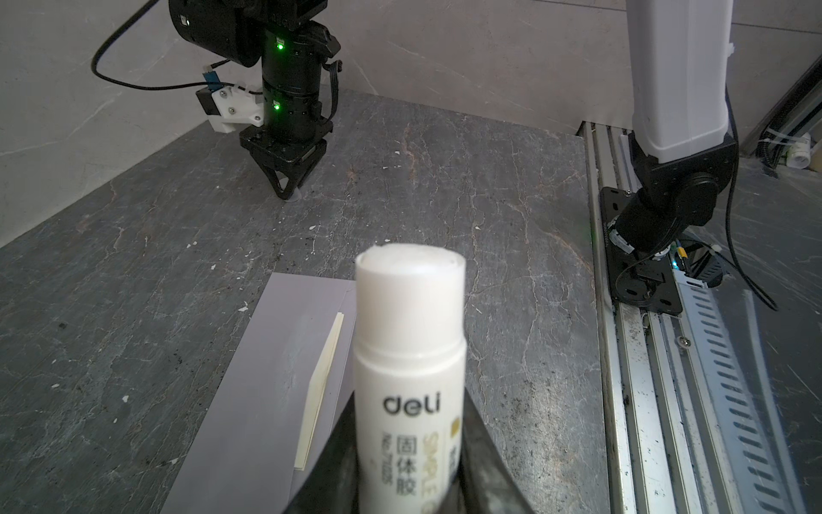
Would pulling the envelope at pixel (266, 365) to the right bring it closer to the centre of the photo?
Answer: yes
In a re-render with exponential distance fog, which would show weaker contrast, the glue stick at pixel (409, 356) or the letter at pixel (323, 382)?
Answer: the letter
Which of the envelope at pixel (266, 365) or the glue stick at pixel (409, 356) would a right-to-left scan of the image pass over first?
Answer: the glue stick
